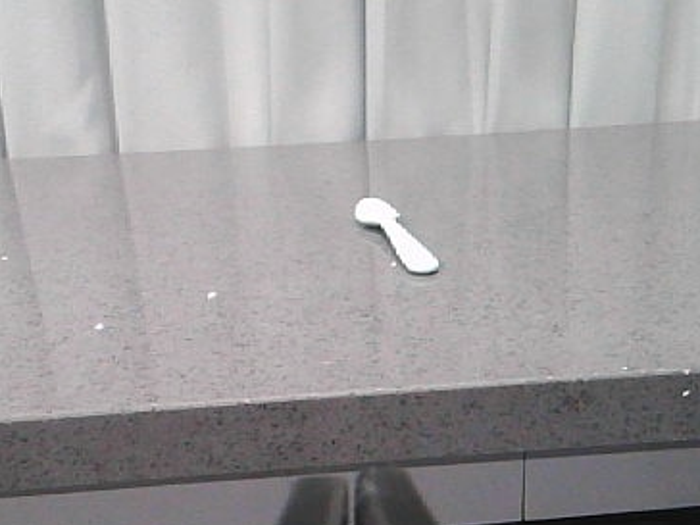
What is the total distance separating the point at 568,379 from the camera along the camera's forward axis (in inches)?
18.47

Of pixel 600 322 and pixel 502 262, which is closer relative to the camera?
pixel 600 322

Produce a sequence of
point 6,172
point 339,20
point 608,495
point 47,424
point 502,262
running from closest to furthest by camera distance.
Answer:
1. point 47,424
2. point 608,495
3. point 502,262
4. point 6,172
5. point 339,20

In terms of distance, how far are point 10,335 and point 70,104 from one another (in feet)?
1.794

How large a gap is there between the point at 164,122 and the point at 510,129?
1.271ft

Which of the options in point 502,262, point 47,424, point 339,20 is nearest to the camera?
point 47,424

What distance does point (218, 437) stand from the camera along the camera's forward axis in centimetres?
46.5

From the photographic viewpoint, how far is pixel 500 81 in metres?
1.074

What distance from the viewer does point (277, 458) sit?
0.471 m

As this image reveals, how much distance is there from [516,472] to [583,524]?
53 mm

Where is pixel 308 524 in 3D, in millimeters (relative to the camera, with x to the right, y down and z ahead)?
(-4, 28, 101)

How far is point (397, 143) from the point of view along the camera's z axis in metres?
1.051

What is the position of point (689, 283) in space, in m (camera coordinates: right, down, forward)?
(0.207, 0.013, 0.590)

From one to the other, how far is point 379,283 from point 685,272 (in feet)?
0.634

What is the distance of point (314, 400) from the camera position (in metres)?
0.462

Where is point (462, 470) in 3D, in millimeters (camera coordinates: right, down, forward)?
(58, 107, 492)

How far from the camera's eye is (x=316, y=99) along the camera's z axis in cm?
106.9

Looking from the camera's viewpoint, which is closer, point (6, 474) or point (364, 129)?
point (6, 474)

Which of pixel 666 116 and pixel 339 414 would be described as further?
pixel 666 116

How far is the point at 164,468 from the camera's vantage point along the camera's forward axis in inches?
18.44

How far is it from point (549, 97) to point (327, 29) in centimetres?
26.0

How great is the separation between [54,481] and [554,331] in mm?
271

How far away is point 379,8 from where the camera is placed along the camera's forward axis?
103.3 cm
